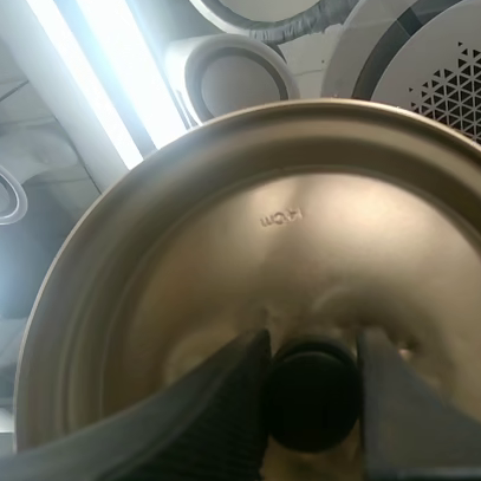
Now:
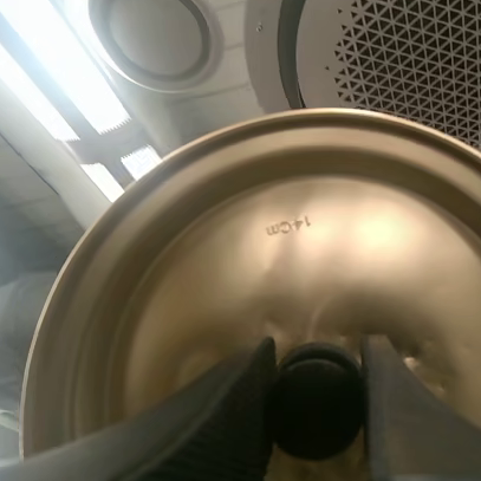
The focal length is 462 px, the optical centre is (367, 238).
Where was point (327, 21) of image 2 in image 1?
[398, 98]
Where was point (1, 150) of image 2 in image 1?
[84, 183]
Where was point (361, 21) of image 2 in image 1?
[429, 101]
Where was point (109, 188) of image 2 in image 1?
hidden
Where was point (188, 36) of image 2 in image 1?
[268, 99]
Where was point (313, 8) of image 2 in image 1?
[386, 85]
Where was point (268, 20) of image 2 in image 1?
[343, 92]
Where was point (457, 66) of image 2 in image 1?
out of view
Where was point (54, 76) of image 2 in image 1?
[145, 124]
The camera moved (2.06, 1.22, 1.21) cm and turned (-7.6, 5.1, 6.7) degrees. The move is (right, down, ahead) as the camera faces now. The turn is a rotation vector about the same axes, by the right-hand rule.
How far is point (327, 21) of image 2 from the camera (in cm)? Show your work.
Same point in image 1: (398, 98)
Lens distortion: small
Without the rotation = (398, 98) rotated by (7.6, -5.1, -6.7) degrees = (336, 28)
Disparity in x = 336 - 327 = 9 px, too small to triangulate
Depth ≈ 107.3 cm
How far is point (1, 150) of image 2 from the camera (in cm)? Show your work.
Same point in image 1: (84, 183)
Lens distortion: too large to triangulate
Depth ≈ 176.0 cm
